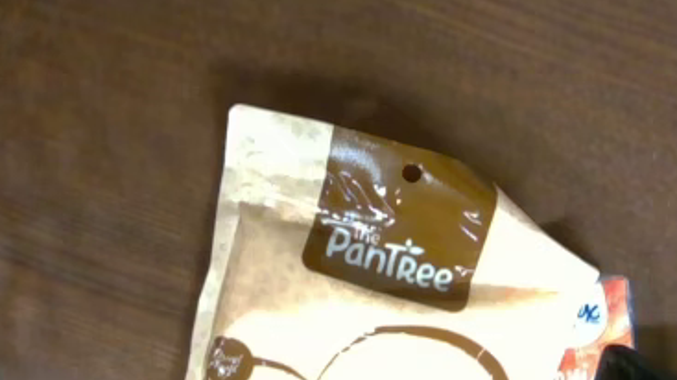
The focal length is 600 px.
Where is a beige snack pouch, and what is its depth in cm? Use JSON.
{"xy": [391, 296], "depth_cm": 24.5}
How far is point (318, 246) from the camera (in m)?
0.253
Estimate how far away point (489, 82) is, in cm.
27.2
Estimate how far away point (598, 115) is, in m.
0.270
